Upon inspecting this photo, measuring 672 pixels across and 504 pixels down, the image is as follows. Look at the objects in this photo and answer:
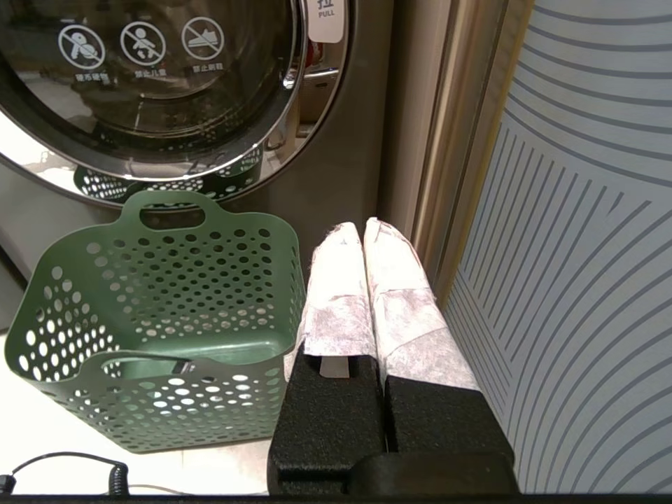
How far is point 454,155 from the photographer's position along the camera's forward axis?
1.283 feet

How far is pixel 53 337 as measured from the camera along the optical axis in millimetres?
638

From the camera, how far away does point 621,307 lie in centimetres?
25.8

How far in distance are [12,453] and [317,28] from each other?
2.729 ft

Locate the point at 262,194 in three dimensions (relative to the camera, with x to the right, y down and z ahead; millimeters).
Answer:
(-125, -95, 756)

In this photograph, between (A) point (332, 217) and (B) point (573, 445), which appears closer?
(B) point (573, 445)

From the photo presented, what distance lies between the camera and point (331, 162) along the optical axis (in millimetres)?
756

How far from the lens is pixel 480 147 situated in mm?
372

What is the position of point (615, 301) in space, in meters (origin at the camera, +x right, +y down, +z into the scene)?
(0.161, 0.028, 0.262)

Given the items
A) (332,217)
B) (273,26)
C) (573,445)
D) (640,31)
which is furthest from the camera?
(332,217)

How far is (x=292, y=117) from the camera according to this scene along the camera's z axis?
66.8 centimetres

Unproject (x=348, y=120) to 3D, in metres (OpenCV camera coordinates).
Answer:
(0.018, -0.206, 0.709)

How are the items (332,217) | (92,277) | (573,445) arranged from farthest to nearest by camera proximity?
(332,217), (92,277), (573,445)

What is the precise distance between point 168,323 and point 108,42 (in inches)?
19.48

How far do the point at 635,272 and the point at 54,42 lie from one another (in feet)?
2.086

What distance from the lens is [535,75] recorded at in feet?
0.976

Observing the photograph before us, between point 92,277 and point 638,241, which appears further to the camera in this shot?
point 92,277

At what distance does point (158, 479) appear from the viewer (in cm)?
71.3

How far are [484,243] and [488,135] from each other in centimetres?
9.5

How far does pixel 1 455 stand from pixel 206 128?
25.45 inches

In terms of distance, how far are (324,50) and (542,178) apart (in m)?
0.405

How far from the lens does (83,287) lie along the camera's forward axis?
71.8 cm
